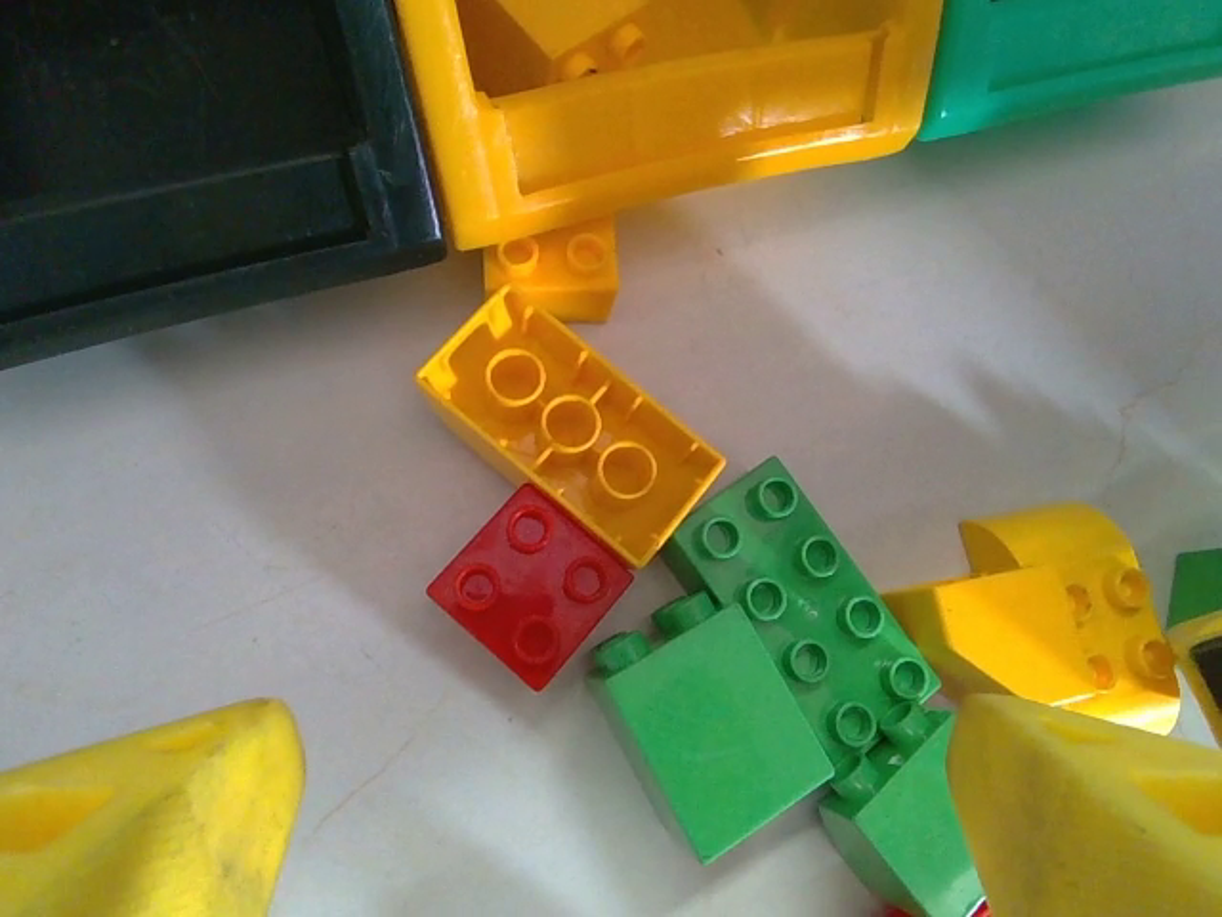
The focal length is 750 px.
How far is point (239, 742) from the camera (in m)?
0.081
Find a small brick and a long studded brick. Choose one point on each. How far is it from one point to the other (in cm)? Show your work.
Small brick: at (558, 264), depth ≈ 17.5 cm
Long studded brick: at (821, 612), depth ≈ 16.6 cm
Gap across the image ≈ 9.9 cm
Depth gap = 17.5 − 16.6 = 0.9 cm
Straight-line distance = √(gap across the image² + depth gap²) = √(9.9² + 0.9²) = 9.9 cm
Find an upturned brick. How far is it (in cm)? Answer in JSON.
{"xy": [575, 426], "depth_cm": 16.7}
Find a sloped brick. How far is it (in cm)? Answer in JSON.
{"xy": [909, 822], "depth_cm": 14.7}
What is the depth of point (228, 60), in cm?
19.2
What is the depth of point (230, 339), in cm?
17.9
